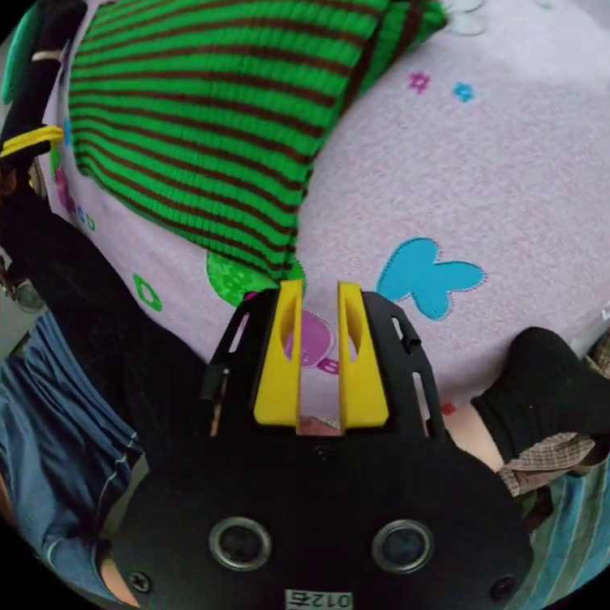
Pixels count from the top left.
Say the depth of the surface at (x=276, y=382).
72 mm, roughly.
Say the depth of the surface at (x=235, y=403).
66 mm, roughly.
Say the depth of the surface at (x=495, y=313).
138 mm, roughly.
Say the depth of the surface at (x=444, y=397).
229 mm, roughly.
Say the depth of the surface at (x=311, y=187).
133 mm, roughly.
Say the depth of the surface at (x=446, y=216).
112 mm, roughly.
